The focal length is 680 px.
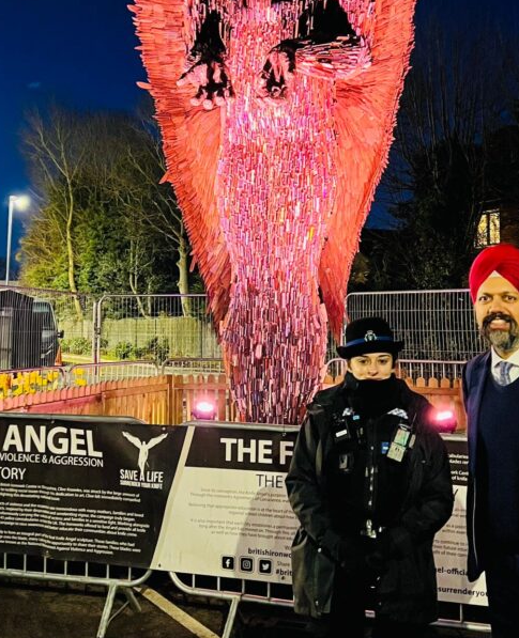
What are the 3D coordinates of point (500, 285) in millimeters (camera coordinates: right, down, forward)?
(847, -118, 2424)

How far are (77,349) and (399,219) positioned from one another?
395 inches

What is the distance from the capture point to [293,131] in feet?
18.2

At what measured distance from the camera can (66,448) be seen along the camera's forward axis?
436cm

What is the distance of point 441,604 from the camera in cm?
412

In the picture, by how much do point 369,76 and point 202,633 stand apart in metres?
4.37

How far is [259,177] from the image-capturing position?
5602 millimetres

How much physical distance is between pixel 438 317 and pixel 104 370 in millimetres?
6425

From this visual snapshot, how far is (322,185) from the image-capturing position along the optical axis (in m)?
5.65

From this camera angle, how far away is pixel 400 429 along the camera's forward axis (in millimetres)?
2599

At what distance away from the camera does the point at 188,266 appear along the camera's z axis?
2908 cm

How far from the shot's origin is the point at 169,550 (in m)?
4.18

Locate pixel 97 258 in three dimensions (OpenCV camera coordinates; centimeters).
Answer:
(-734, -278, 3076)

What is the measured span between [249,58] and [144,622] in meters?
4.21

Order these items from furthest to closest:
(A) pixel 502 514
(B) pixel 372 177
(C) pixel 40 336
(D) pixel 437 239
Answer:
(D) pixel 437 239, (C) pixel 40 336, (B) pixel 372 177, (A) pixel 502 514

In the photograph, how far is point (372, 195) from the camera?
6.06 m

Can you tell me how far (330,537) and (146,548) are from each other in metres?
2.01

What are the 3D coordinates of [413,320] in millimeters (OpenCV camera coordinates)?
(3005, 15, 13422)

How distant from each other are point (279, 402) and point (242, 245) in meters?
1.34

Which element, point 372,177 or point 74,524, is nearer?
point 74,524

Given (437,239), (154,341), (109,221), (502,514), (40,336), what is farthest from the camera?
(109,221)

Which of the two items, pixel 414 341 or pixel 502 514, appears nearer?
pixel 502 514

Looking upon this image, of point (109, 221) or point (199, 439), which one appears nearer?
point (199, 439)
